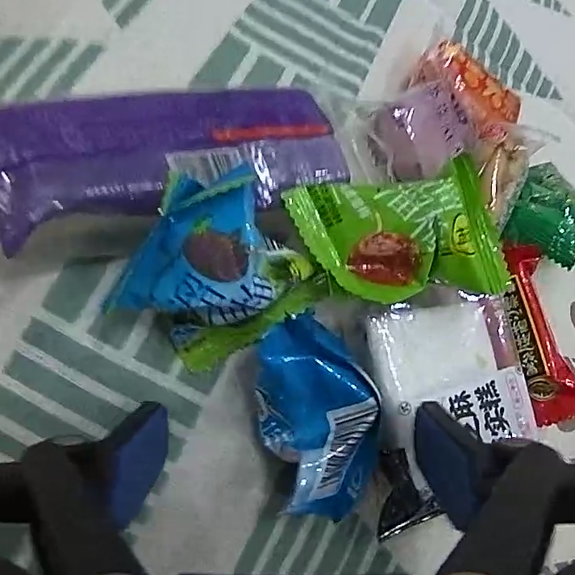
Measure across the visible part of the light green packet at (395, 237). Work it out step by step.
Actual span ≈ 3.1 cm
Opposite edges: (385, 184), (408, 297)
Apparent span = √((408 - 385)² + (297 - 184)²) = 115 px
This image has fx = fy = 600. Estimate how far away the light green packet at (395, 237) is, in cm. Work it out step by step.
Distance = focal length · actual span / apparent span = 600 · 3.1 / 115 = 16.2 cm
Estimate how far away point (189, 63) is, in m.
0.191
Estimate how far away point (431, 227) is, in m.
0.158
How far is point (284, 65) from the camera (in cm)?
20.7
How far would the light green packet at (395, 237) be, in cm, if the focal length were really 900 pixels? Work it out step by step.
Distance = focal length · actual span / apparent span = 900 · 3.1 / 115 = 24.3 cm
